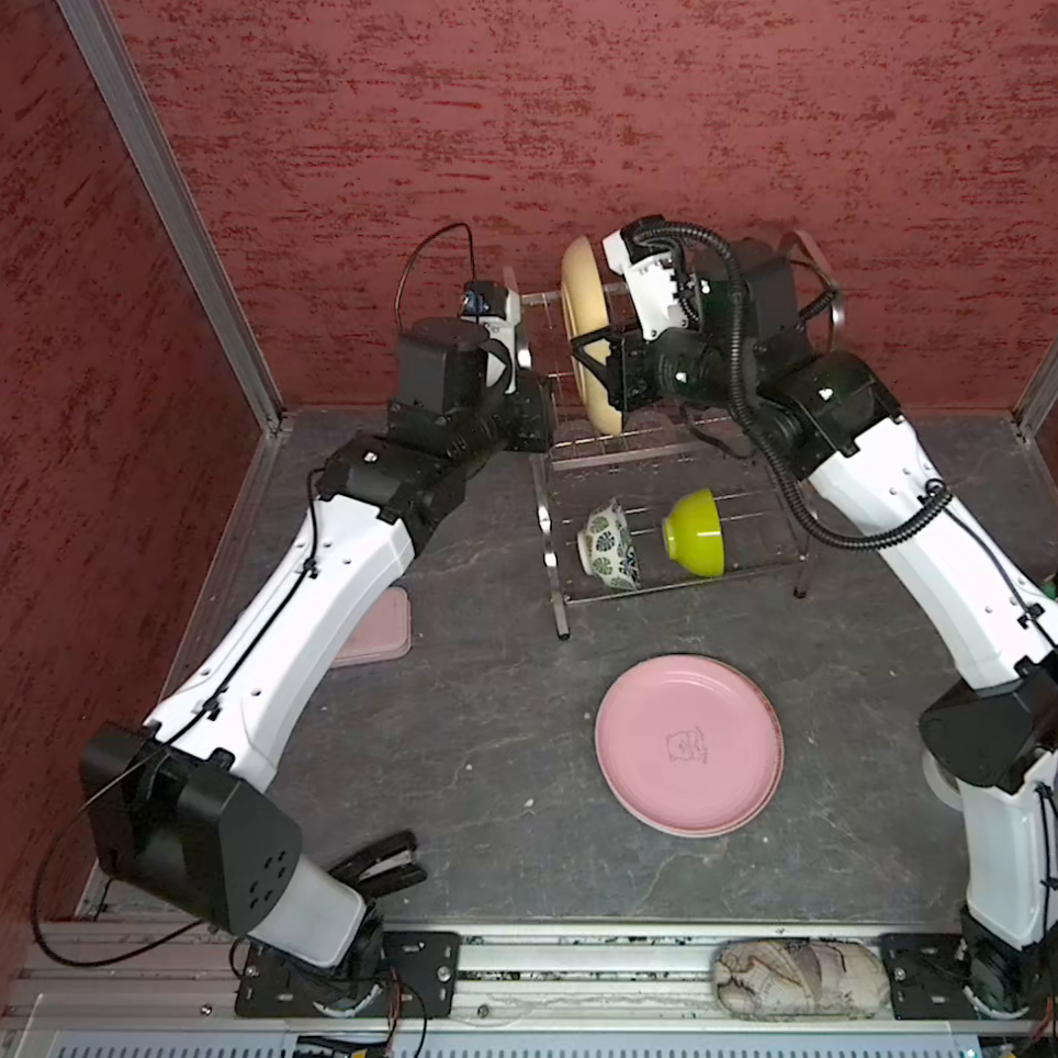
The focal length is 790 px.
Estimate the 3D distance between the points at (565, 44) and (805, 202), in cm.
34.0
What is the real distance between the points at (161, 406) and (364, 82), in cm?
45.8
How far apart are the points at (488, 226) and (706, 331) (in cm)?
54.3
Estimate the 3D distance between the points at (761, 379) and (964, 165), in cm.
58.7
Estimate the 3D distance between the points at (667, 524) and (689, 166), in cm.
42.6
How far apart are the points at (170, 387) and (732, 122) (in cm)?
75.1
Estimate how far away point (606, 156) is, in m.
0.935
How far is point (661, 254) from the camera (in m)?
0.616
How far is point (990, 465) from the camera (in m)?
1.184
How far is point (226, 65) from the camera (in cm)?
86.9
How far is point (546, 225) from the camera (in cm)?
100.7
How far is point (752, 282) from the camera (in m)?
0.524
